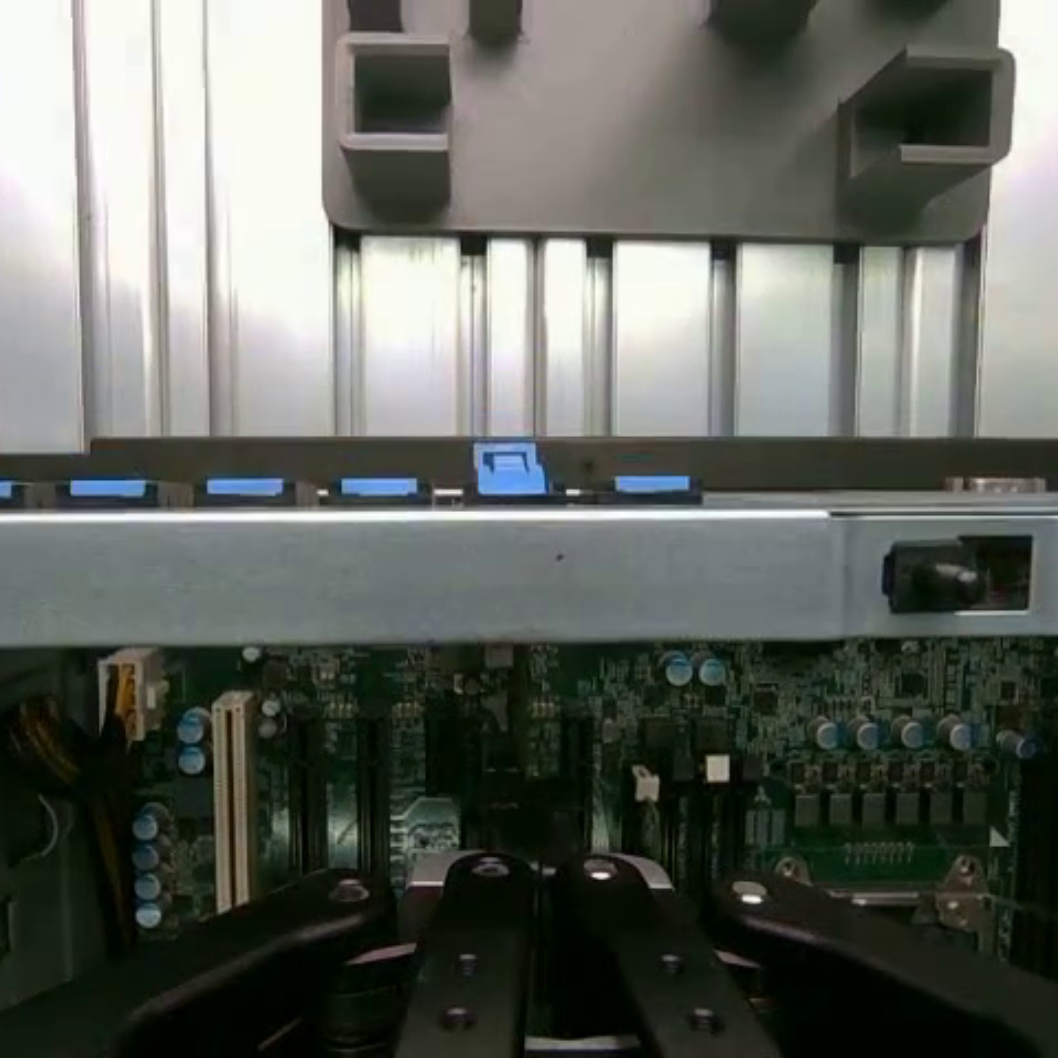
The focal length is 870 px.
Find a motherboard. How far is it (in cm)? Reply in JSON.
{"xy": [854, 770], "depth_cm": 26.5}
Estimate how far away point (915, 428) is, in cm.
27.8
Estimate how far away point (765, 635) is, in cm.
11.0
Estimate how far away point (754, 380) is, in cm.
27.6
